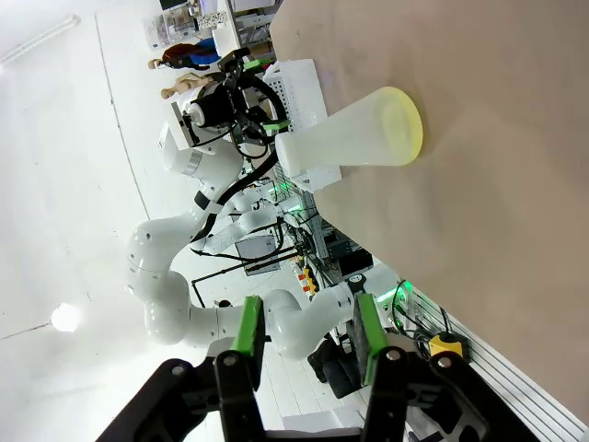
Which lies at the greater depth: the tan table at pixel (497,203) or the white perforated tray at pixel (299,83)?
The white perforated tray.
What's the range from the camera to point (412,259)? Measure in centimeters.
51.6 cm.
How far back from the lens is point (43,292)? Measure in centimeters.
396.2 cm.
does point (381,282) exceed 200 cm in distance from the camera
No.
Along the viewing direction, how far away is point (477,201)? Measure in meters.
0.323 m.
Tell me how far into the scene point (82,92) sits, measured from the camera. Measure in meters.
3.758 m.
